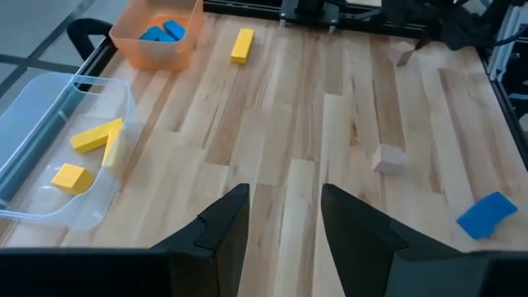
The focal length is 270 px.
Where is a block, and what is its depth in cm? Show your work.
Location: (72, 180)
Opposite edges: (65, 191), (81, 167)
Span in pixels = √((81 - 65)² + (191 - 167)²) = 29 px
Real span ≈ 3.6 cm
Distance = focal length × real span / span in pixels = 270 × 3.6 / 29 = 33.5 cm
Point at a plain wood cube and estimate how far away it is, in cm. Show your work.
Location: (389, 157)
Opposite edges: (385, 173), (392, 146)
Span in pixels = √((392 - 385)² + (173 - 146)²) = 28 px
Real span ≈ 4.1 cm
Distance = focal length × real span / span in pixels = 270 × 4.1 / 28 = 39.5 cm
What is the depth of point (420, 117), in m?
0.451
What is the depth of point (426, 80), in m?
0.501
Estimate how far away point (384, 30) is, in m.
0.564
